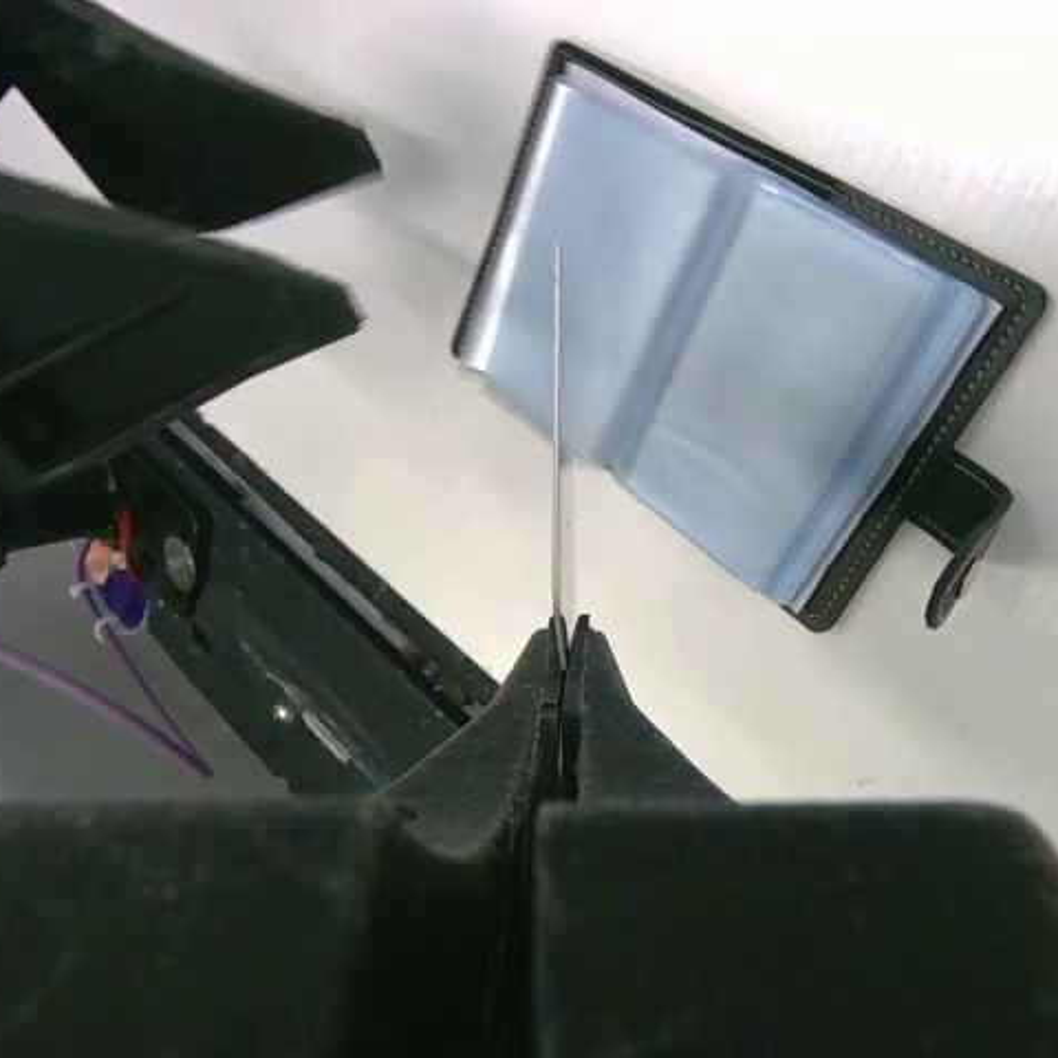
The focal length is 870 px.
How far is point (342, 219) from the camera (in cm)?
32.6
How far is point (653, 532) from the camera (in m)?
0.269
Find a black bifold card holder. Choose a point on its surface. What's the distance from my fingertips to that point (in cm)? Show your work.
Where the fingertips would meet: pixel (572, 648), depth ≈ 14.9 cm
Black bifold card holder: pixel (785, 351), depth ≈ 21.8 cm
Ahead = object depth − fingertip depth = 21.8 − 14.9 = 6.9 cm
Right of the fingertips ≈ 5.1 cm
Down from the fingertips ≈ -6.6 cm
Total distance = √(ahead² + right² + down²) = √(6.9² + 5.1² + (-6.6)²) = 10.8 cm
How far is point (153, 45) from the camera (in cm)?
22.6
